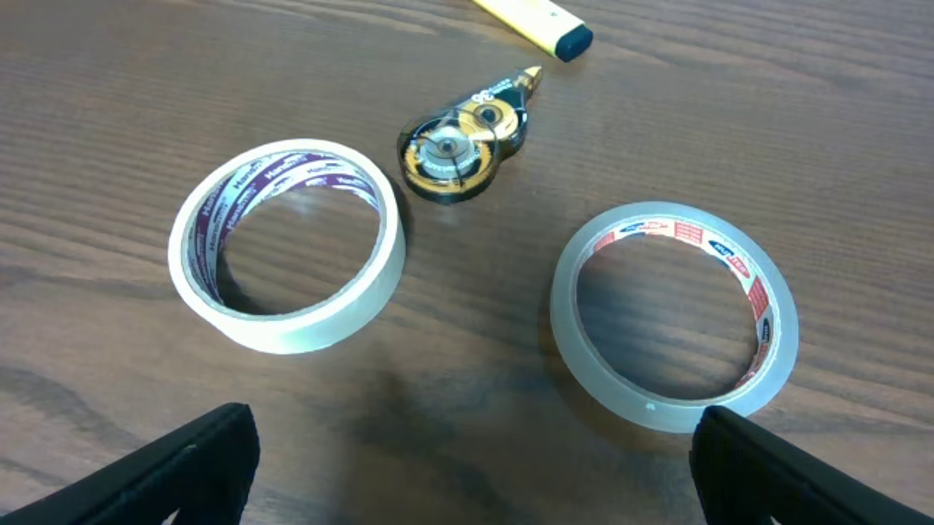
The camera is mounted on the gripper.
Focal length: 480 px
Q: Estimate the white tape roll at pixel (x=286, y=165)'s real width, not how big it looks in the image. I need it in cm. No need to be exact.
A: 9 cm
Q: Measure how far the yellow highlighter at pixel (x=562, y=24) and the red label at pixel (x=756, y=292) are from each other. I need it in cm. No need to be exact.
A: 17 cm
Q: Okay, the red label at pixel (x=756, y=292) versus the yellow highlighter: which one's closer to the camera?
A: The red label
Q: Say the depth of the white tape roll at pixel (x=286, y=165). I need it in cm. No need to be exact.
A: 21 cm
